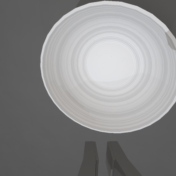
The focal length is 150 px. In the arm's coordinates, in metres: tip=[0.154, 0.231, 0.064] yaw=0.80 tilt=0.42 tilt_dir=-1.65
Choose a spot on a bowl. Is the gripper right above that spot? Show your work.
Bowl: pixel (112, 67)
Going straight down, the gripper lands at: (122, 66)
Offset right in the image ≈ -0.016 m
Offset up in the image ≈ -0.003 m
Image right, in the arm's axes = (cos(yaw), sin(yaw)) = (cos(0.80), sin(0.80)) = (0.697, 0.717)
Image up, in the arm's axes = (-sin(yaw), cos(yaw)) = (-0.717, 0.697)
Move = offset right × image right + offset up × image up = -0.016 × (0.697, 0.717) + (-0.003) × (-0.717, 0.697) = (-0.009, -0.014) m
Target = tip + move = (0.154, 0.231) + (-0.009, -0.014) = (0.145, 0.217) m
Length of the move = √((-0.009)² + (-0.014)²) = 0.017 m
Lined up (within 0.02 m)? 0.017 < 0.02, so yes
